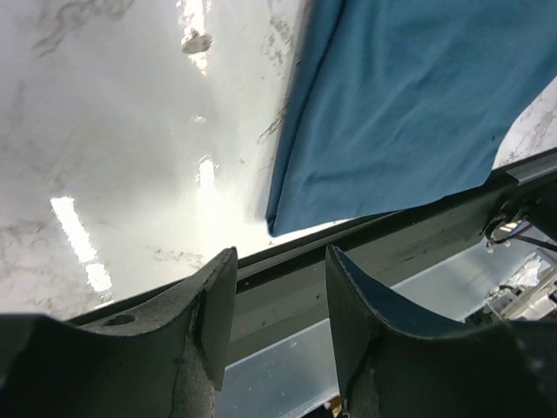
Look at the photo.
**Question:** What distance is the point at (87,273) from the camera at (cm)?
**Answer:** 17.2 centimeters

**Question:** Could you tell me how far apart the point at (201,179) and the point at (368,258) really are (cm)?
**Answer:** 21.1 centimeters

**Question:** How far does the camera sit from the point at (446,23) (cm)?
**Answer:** 16.3 centimeters

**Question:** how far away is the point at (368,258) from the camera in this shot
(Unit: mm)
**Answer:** 328 millimeters

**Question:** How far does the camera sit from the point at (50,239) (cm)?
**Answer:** 14.9 centimeters

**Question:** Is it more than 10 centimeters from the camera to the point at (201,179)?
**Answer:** yes

